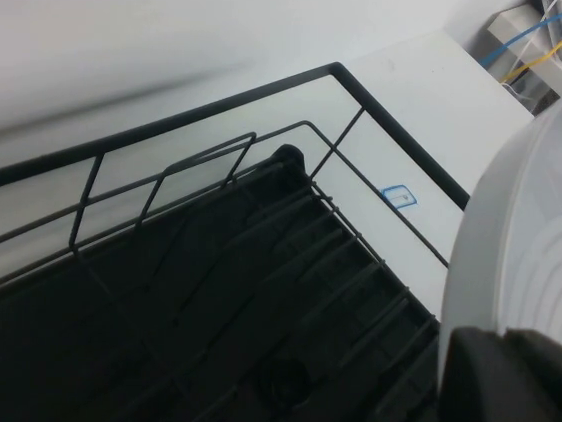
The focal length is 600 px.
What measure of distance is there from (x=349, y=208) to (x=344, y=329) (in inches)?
5.55

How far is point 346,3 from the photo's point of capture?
570 millimetres

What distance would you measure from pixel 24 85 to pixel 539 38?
3.183ft

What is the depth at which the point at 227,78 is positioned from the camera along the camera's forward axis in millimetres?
511

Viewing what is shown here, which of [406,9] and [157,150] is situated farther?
[406,9]

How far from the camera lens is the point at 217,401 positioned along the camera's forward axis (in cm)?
36.2

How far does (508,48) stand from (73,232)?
93.5cm

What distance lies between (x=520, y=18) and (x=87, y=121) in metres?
0.911

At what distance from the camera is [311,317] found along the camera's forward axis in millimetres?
437

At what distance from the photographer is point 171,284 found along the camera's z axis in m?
0.403

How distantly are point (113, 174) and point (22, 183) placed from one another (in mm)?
66

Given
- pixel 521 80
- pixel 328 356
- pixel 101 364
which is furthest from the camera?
pixel 521 80

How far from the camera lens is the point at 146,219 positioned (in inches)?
16.95

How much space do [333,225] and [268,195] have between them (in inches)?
2.45

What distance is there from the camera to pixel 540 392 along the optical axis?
0.088 metres

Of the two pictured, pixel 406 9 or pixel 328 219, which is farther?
pixel 406 9

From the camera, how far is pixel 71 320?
0.356 m

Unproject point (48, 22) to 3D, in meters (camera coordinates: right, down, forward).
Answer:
(-0.119, -0.097, 0.312)

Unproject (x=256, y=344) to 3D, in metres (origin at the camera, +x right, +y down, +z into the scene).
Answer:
(-0.016, 0.090, 0.404)

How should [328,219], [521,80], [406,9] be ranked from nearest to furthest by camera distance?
[328,219] < [406,9] < [521,80]

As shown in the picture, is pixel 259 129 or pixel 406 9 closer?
pixel 259 129

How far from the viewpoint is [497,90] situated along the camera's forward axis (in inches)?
34.02

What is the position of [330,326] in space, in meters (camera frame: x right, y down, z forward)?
(0.036, 0.085, 0.443)
